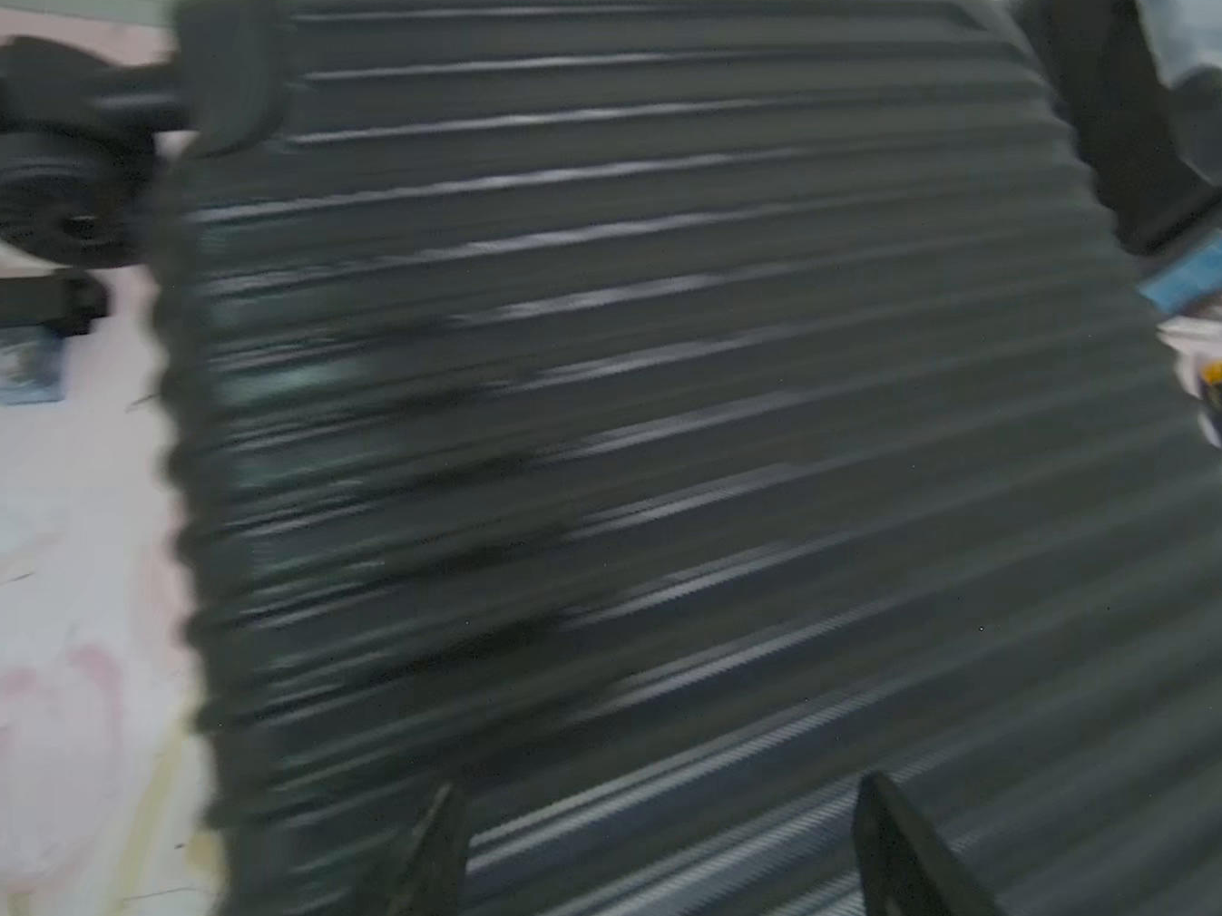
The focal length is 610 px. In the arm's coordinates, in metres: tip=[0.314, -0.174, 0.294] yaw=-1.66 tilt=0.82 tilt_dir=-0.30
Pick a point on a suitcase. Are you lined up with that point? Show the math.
Suitcase: pixel (696, 466)
Where the gripper would land, going straight down: (609, 763)
Offset right in the image ≈ 0.022 m
Offset up in the image ≈ 0.074 m
Image right, in the arm's axes = (cos(yaw), sin(yaw)) = (cos(-1.66), sin(-1.66)) = (-0.089, -0.996)
Image up, in the arm's axes = (-sin(yaw), cos(yaw)) = (0.996, -0.089)
Move = offset right × image right + offset up × image up = 0.022 × (-0.089, -0.996) + 0.074 × (0.996, -0.089) = (0.072, -0.028) m
Goal = tip + move = (0.314, -0.174) + (0.072, -0.028) = (0.386, -0.202) m
Distance to move = √(0.072² + (-0.028)²) = 0.077 m
Lined up (within 0.02 m)? 0.077 ≥ 0.02, so no
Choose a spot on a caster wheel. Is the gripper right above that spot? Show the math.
Caster wheel: pixel (54, 190)
Where the gripper would land, going straight down: (609, 763)
Offset right in the image ≈ -0.177 m
Offset up in the image ≈ 0.156 m
Image right, in the arm's axes = (cos(yaw), sin(yaw)) = (cos(-1.66), sin(-1.66)) = (-0.089, -0.996)
Image up, in the arm's axes = (-sin(yaw), cos(yaw)) = (0.996, -0.089)
Move = offset right × image right + offset up × image up = -0.177 × (-0.089, -0.996) + 0.156 × (0.996, -0.089) = (0.171, 0.162) m
Goal = tip + move = (0.314, -0.174) + (0.171, 0.162) = (0.485, -0.012) m
Distance to move = √(0.171² + 0.162²) = 0.236 m
Lined up (within 0.02 m)? 0.236 ≥ 0.02, so no
